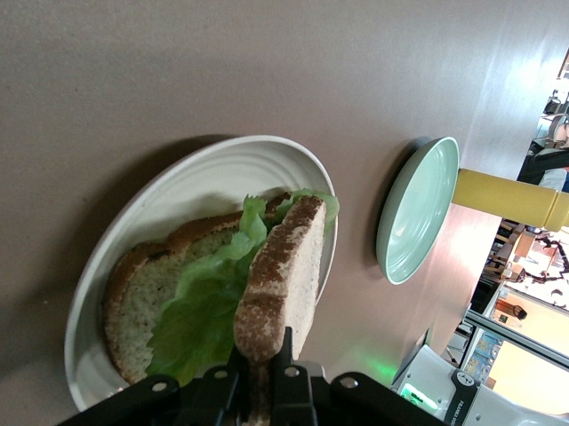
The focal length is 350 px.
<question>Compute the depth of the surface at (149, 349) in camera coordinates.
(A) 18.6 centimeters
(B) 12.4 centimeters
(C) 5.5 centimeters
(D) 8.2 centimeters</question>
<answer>A</answer>
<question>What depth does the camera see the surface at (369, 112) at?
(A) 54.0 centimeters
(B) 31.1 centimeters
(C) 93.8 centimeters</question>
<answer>B</answer>
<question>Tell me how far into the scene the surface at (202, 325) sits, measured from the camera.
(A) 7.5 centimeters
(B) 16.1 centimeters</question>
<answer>B</answer>
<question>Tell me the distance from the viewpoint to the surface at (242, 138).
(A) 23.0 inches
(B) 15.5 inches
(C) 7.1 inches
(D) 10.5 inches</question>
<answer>C</answer>
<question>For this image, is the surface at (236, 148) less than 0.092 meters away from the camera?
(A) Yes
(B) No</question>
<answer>B</answer>
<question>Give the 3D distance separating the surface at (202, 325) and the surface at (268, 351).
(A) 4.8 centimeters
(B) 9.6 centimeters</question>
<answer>A</answer>
